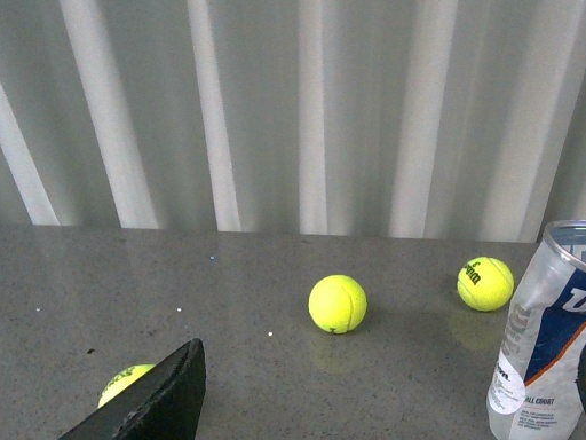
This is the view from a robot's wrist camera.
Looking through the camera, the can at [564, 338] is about 33.9 cm away.
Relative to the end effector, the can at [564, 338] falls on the right.
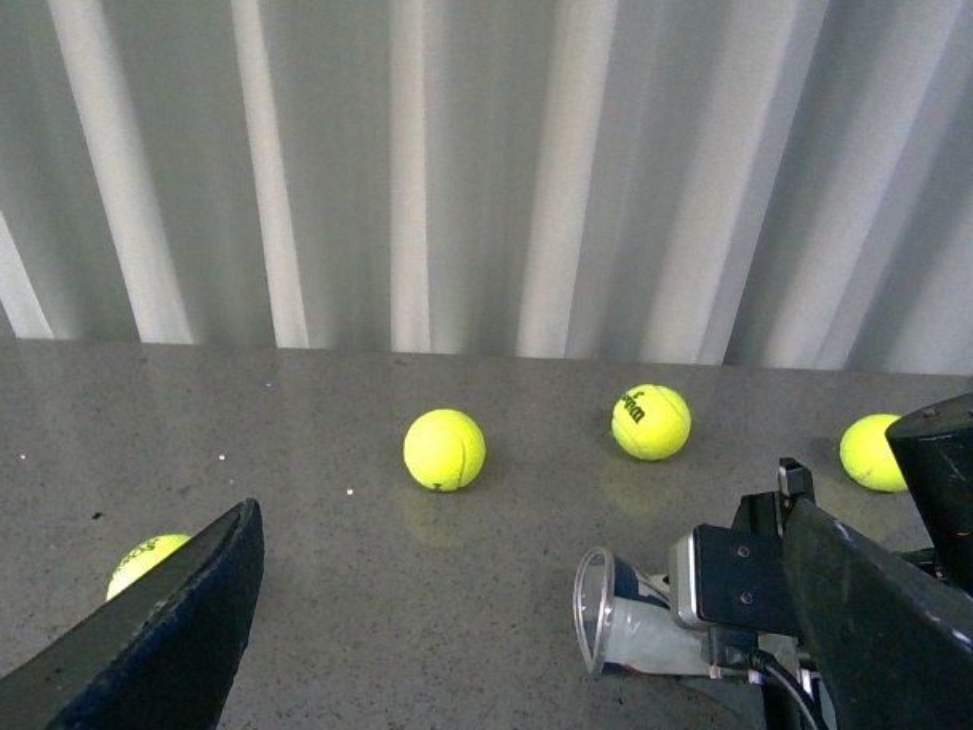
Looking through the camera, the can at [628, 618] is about 31.4 cm away.
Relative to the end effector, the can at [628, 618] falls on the right.
